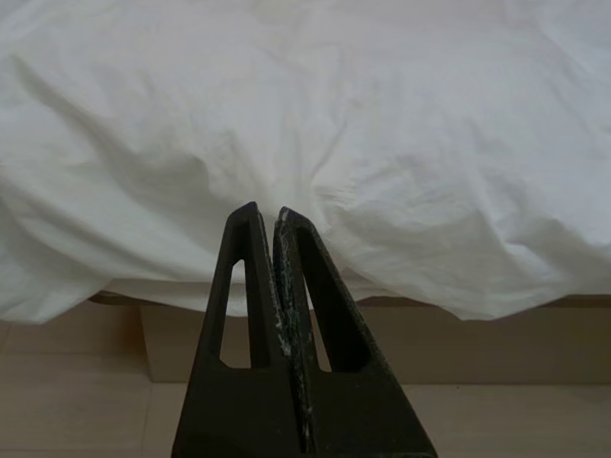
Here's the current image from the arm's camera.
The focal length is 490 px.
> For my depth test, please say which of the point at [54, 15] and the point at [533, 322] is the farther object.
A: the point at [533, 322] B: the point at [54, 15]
A
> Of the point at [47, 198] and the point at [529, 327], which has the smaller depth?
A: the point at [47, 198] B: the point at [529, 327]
A
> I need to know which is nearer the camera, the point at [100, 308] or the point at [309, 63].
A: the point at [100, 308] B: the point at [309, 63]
B
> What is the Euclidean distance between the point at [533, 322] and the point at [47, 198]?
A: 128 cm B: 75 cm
B
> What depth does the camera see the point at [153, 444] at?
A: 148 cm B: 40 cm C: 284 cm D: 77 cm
D
